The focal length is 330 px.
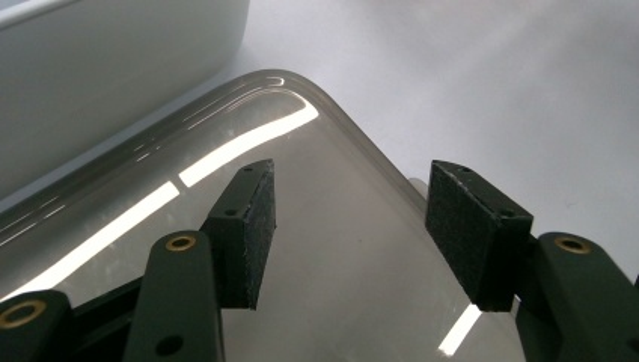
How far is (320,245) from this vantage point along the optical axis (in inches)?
6.05

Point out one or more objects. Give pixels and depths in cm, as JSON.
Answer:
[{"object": "tray", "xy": [354, 300], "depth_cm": 14.9}]

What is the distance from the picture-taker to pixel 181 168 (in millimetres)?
148

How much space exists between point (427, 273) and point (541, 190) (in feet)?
0.334

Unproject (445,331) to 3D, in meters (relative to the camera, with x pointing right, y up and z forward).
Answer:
(0.060, -0.071, 0.155)

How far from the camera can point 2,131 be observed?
0.318 ft

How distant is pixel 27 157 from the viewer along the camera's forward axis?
0.376 ft

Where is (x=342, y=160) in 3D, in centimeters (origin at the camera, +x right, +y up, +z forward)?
(1.2, 1.1, 17.1)

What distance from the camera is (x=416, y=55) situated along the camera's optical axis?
0.212m

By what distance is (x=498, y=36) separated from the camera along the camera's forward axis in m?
0.239

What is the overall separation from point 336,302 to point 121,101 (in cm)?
12.2

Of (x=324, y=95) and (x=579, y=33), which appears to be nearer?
(x=324, y=95)

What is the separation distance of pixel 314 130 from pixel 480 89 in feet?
0.404

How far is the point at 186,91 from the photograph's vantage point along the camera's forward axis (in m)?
0.158

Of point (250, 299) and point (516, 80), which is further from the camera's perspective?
point (516, 80)

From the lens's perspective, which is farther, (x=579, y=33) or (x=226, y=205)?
(x=579, y=33)

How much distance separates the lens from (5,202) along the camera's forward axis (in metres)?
0.125

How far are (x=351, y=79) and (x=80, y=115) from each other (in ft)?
0.439
